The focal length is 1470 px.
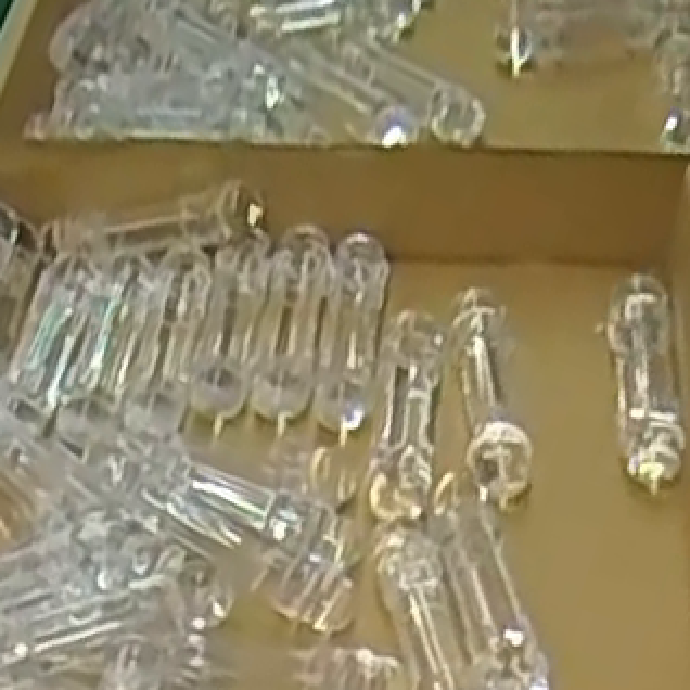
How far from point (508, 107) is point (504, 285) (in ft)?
0.468

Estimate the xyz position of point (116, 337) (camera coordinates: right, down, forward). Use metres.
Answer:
(-0.094, -0.003, 0.602)

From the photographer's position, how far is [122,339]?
0.600 metres

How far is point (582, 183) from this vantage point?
23.12 inches

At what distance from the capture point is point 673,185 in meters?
0.581

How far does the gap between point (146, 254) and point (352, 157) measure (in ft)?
0.308

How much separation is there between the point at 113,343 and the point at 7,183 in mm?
83

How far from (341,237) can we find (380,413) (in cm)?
9.2

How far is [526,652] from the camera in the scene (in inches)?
18.19

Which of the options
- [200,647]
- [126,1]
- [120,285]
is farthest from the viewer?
[126,1]

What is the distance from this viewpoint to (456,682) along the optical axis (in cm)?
46.2

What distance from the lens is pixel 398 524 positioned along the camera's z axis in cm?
50.1

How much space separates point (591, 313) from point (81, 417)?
0.220 meters

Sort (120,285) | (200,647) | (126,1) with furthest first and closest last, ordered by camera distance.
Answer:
(126,1) → (120,285) → (200,647)

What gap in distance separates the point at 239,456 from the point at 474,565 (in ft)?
0.327

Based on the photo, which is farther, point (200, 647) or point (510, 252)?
point (510, 252)

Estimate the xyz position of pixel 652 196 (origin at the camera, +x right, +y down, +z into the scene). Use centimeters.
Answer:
(12.0, -5.7, 58.4)

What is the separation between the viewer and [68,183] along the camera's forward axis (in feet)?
2.020

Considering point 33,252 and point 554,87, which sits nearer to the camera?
point 33,252

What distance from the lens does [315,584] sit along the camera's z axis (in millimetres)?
494

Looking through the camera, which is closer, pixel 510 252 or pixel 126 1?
pixel 510 252

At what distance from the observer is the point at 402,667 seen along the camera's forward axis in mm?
469

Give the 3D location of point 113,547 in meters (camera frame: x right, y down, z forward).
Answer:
(-0.075, 0.066, 0.474)
